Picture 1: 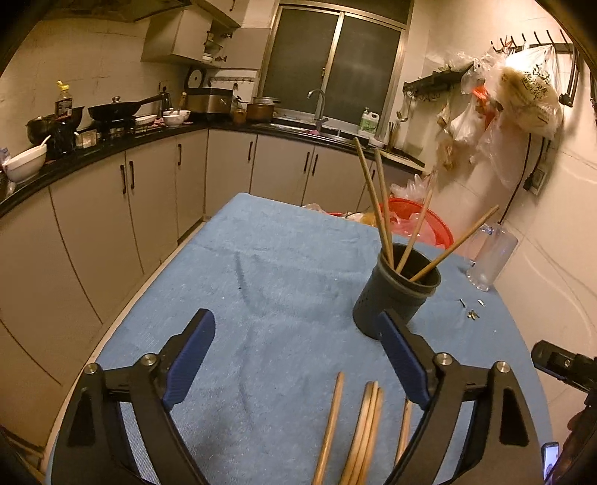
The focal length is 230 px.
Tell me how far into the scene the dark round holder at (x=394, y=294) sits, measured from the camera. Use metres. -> 0.225 metres
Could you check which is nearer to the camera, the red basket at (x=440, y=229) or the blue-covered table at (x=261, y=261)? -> The blue-covered table
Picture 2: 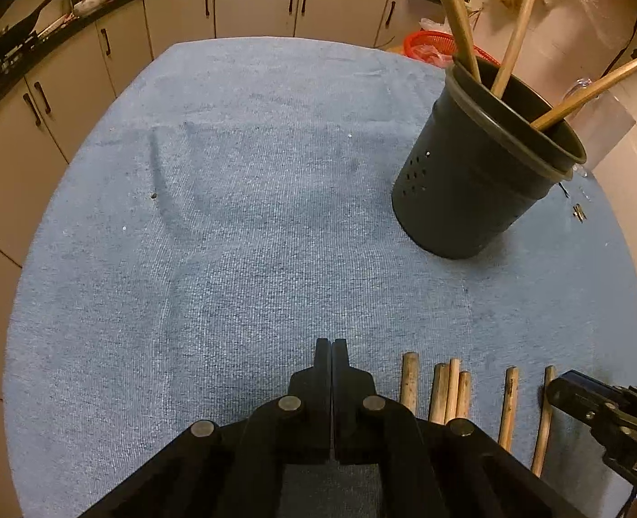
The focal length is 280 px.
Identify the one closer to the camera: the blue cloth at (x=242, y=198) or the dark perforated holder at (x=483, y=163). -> The dark perforated holder
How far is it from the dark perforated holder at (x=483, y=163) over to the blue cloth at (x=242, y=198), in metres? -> 0.131 metres
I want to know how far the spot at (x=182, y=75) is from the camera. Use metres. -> 0.223 metres
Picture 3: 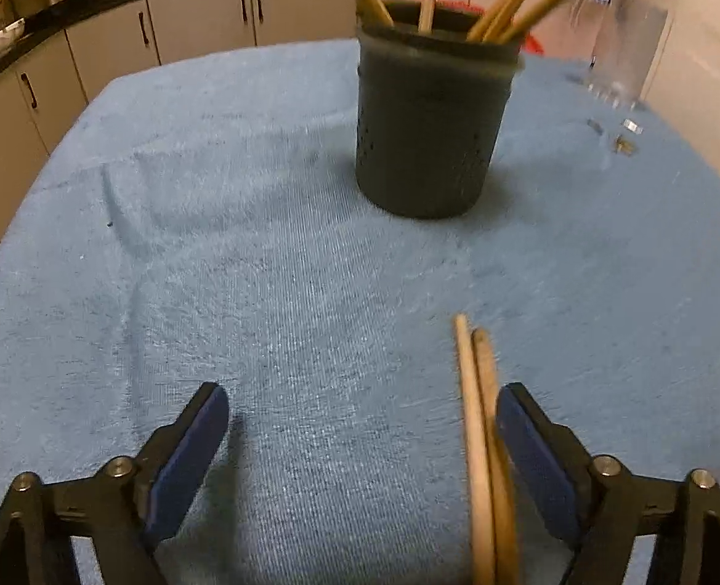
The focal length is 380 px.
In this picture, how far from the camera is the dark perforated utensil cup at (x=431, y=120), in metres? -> 0.152 metres
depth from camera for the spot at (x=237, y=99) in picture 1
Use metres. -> 1.490 metres
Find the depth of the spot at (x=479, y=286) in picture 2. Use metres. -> 0.154 metres
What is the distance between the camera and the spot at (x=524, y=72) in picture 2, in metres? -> 0.526 metres
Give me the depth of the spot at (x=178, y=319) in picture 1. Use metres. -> 0.224 metres
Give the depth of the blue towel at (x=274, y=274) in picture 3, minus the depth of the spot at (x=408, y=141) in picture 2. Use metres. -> -0.036 metres
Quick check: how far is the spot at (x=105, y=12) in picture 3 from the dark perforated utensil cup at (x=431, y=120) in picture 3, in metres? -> 1.447 metres
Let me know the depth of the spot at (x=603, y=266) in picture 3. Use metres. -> 0.183 metres
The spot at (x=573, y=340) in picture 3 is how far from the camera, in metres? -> 0.155 metres
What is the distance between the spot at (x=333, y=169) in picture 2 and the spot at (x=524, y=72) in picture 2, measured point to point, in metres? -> 0.868 metres
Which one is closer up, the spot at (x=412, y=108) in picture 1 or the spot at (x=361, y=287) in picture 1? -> The spot at (x=361, y=287) in picture 1
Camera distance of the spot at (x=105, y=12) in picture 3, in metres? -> 0.813 metres
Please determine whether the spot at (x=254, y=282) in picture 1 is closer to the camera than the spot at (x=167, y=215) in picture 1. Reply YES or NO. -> YES
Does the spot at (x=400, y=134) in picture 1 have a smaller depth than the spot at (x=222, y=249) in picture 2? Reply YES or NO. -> NO
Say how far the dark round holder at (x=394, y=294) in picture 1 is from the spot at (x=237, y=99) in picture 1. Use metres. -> 1.855 metres
